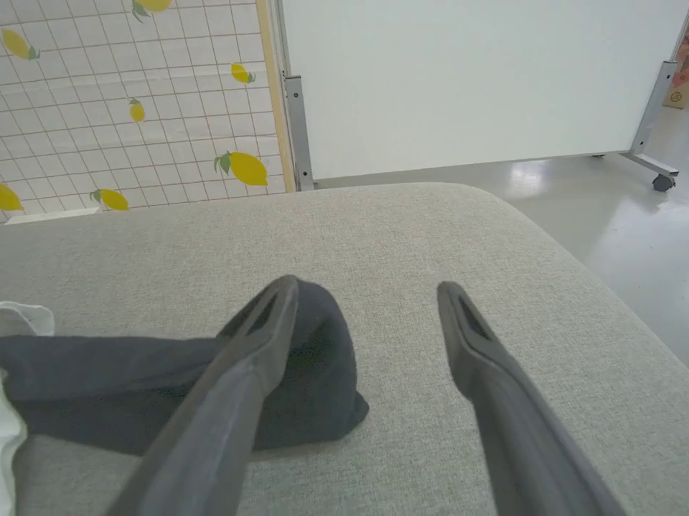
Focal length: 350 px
Depth of the spot at (211, 125) from the viewer in cm? Roughly is fine. Reply in plain English.
The z-distance from the camera to the spot at (211, 125) is 81 cm.
Which one's further back, the white panel located at (469, 79) or the tiled wall located at (75, 107)? Reply in plain English.
Of the white panel located at (469, 79) and the tiled wall located at (75, 107), the one sitting further away is the white panel.
What is the depth value of the spot at (419, 382) in cm? Roughly is fine. Reply in plain English.
Relative to the camera, the spot at (419, 382) sits at a depth of 20 cm.
Relative to the camera, is the spot at (432, 21) farther off than the spot at (385, 320)? True or false?
True
